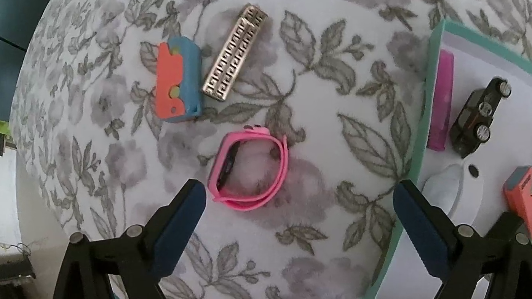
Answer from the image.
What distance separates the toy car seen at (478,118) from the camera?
5.1 in or so.

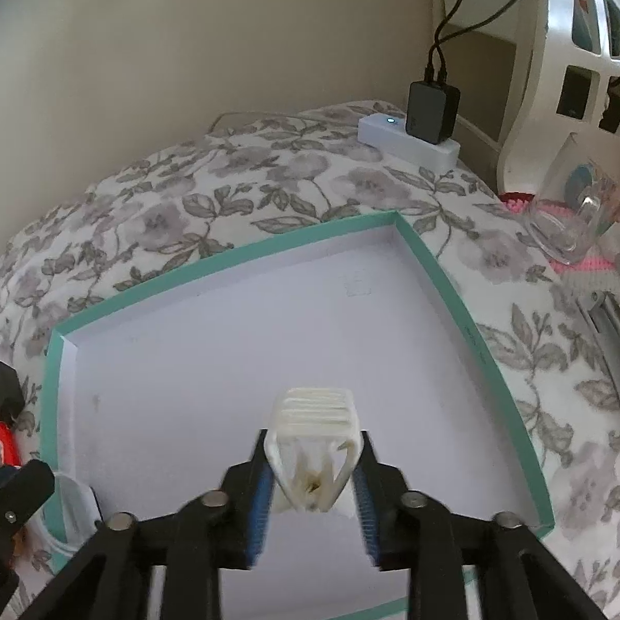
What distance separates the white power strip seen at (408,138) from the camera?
10.8 in or so.

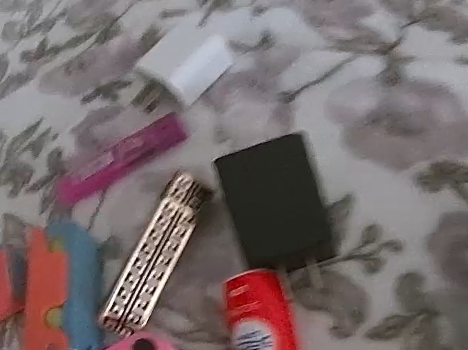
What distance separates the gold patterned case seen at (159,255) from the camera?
7.4 in or so.

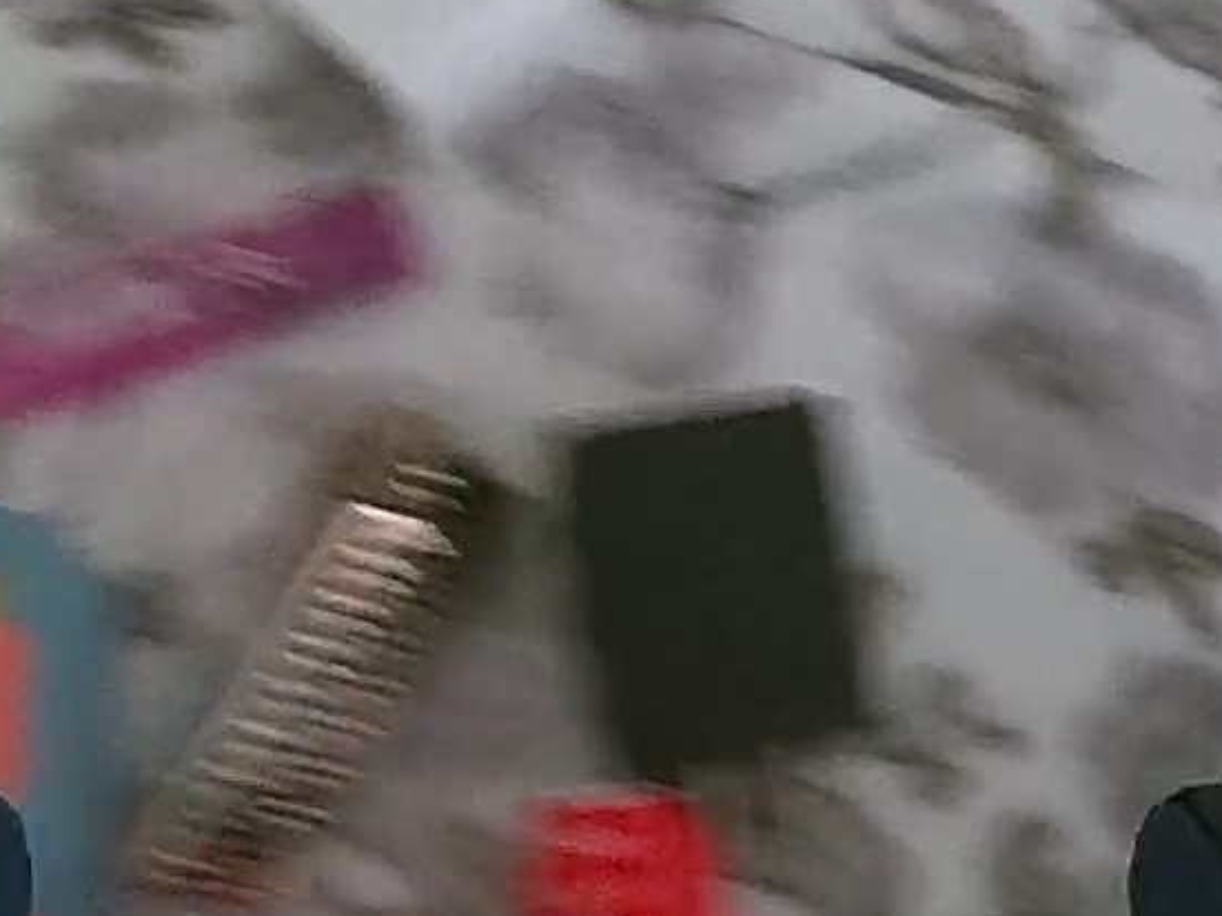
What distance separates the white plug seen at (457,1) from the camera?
8.9 in or so.

